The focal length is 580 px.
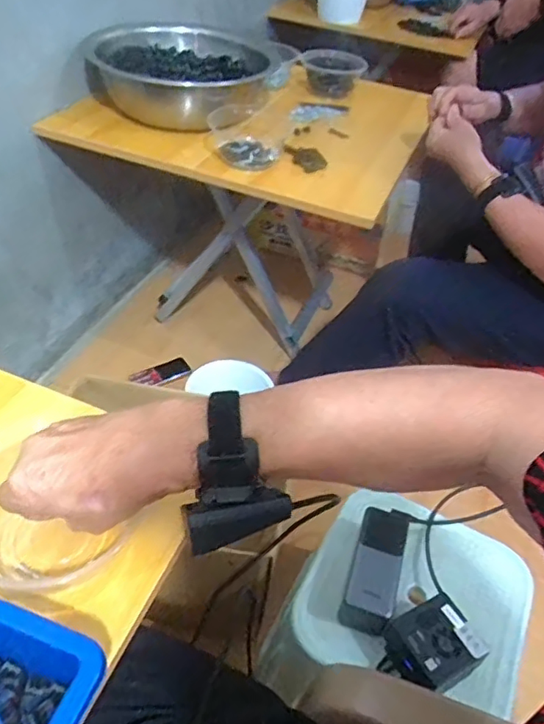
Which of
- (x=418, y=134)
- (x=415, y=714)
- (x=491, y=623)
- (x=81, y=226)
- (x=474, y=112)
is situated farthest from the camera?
(x=81, y=226)

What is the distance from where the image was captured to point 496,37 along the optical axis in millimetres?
1737

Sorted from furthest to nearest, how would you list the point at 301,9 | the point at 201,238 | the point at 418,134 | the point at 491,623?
the point at 301,9 → the point at 201,238 → the point at 418,134 → the point at 491,623

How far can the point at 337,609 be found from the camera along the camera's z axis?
2.155 feet

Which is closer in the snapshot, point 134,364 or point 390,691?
point 390,691

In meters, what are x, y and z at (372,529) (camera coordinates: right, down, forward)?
(0.116, 0.194, 0.672)

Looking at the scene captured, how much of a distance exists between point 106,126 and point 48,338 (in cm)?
44.5

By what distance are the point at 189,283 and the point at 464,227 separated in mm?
630

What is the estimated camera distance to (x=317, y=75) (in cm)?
125.7

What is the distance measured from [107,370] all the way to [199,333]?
0.225 m

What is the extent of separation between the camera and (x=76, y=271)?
125.2cm

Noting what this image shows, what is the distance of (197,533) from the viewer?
1.207 ft

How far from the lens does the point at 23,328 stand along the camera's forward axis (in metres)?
1.125

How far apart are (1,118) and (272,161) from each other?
1.429ft

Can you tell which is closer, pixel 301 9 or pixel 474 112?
pixel 474 112

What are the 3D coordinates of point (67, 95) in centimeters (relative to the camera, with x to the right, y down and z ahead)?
(-37.3, -48.7, 105.5)

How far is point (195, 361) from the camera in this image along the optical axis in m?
1.351

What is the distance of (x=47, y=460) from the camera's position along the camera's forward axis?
36.6 centimetres

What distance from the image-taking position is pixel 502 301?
886 millimetres

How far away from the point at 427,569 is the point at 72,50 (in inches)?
40.87

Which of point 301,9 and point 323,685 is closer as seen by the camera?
point 323,685

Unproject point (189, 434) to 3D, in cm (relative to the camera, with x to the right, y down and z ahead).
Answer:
(-5.0, 4.3, 34.7)

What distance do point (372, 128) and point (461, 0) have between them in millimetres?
1040
